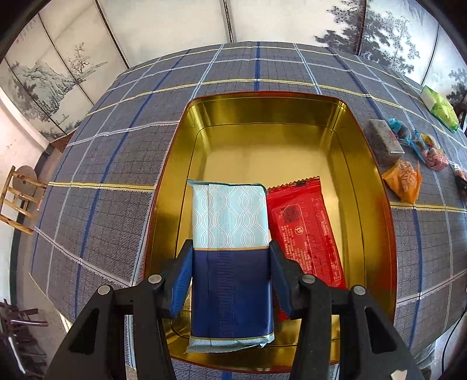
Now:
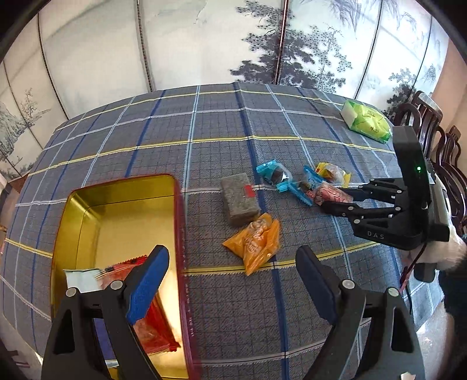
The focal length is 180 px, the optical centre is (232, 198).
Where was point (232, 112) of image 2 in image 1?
[340, 71]
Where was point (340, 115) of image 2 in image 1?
[420, 98]
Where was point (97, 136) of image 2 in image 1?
[189, 70]
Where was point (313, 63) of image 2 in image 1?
[388, 45]
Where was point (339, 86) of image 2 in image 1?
[408, 72]
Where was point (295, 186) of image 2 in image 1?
[414, 143]
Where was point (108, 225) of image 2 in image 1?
[243, 146]
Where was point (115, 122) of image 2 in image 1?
[211, 60]
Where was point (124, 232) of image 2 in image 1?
[271, 154]
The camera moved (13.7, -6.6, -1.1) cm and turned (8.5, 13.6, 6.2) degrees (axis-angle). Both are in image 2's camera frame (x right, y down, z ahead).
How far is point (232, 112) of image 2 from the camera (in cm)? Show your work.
In image 1: (340, 71)
Lens distortion: too large to triangulate
Depth ~ 36.4 cm
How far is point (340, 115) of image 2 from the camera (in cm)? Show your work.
In image 1: (420, 98)
Lens distortion: too large to triangulate
Depth ~ 39.8 cm
